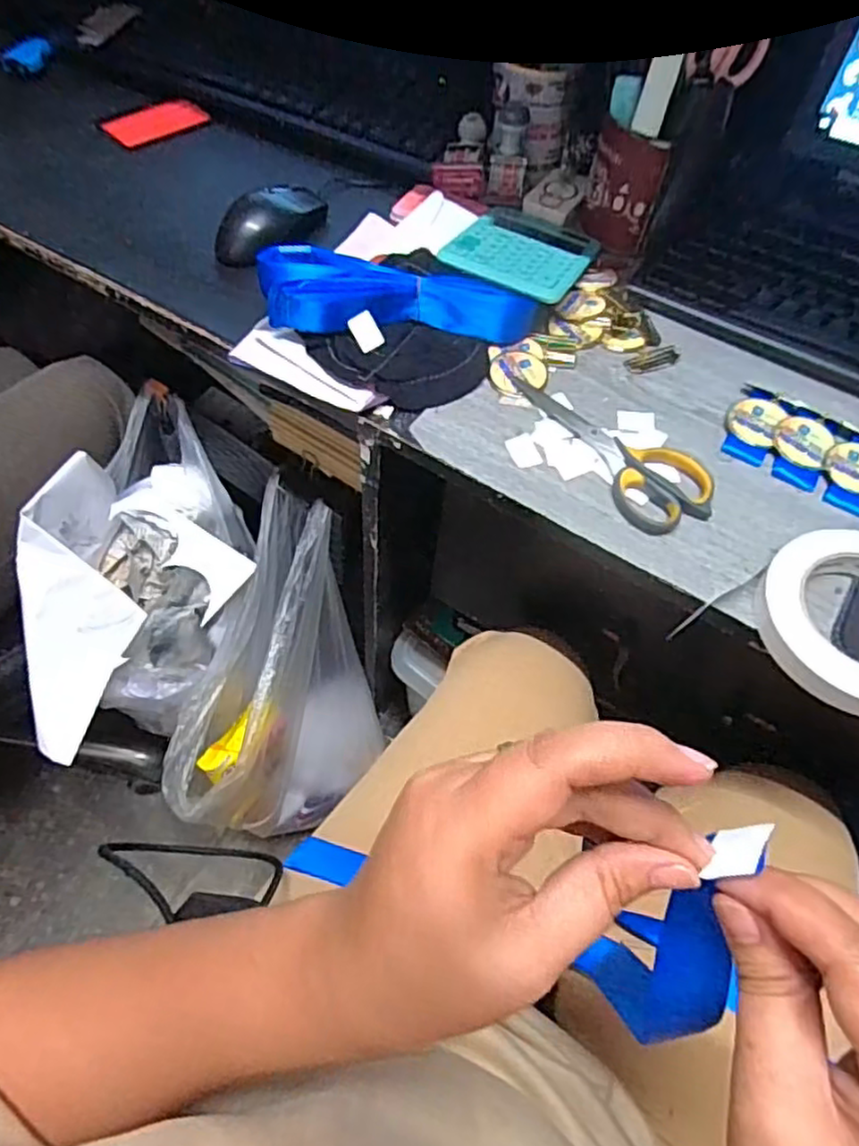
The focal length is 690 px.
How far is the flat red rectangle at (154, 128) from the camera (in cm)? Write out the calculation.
Edge pixels: (111, 139), (200, 108)
Actual size: about 9.7 cm
Apparent size = sqrt((200 - 111)^2 + (139 - 108)^2) = 94 px
Depth = focal length * actual size / apparent size = 690 * 9.7 / 94 = 71.2 cm
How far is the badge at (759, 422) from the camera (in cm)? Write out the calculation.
Edge pixels: (767, 391), (735, 460)
Actual size: about 5.4 cm
Apparent size = sqrt((767 - 735)^2 + (460 - 391)^2) = 76 px
Depth = focal length * actual size / apparent size = 690 * 5.4 / 76 = 49.0 cm
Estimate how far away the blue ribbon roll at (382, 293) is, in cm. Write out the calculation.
Edge pixels: (259, 287), (540, 305)
Actual size: about 21.6 cm
Apparent size = sqrt((540 - 259)^2 + (305 - 287)^2) = 282 px
Depth = focal length * actual size / apparent size = 690 * 21.6 / 282 = 52.9 cm
